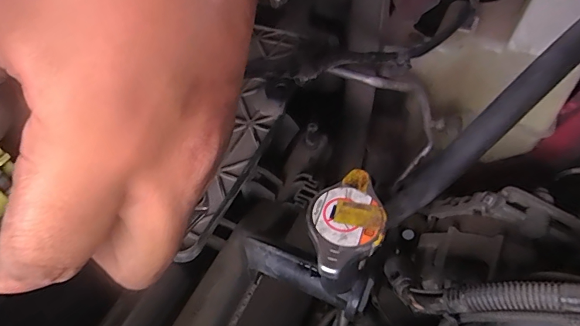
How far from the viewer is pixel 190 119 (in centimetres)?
11.1

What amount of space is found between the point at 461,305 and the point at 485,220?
138mm

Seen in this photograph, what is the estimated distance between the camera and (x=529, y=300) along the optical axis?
0.950 ft

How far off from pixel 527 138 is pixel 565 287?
9.84 inches

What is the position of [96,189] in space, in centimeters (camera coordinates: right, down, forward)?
(-4.7, 0.7, 10.0)

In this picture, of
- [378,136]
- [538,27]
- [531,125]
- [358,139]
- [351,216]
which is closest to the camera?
[351,216]

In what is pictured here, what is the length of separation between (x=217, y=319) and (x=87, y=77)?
9.15 inches

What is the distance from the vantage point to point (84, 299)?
0.478 metres

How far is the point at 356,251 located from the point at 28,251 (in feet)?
0.519

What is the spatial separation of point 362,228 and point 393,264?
0.204m

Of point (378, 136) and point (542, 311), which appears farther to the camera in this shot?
point (378, 136)

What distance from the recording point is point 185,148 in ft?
0.374

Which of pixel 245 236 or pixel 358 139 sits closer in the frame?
pixel 245 236

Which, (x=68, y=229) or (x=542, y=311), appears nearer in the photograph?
(x=68, y=229)

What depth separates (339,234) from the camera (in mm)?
227

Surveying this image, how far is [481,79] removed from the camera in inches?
18.33

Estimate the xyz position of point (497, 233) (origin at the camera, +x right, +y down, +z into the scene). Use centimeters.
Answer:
(18.8, 6.5, 40.2)

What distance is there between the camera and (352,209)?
236mm

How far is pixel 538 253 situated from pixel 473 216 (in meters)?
0.062

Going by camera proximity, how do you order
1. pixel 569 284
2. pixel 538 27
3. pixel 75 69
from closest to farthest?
pixel 75 69, pixel 569 284, pixel 538 27

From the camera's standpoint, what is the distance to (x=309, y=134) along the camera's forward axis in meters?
0.401

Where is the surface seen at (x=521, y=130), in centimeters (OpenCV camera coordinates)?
(25.1, -3.5, 48.3)

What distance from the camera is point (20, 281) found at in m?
0.105
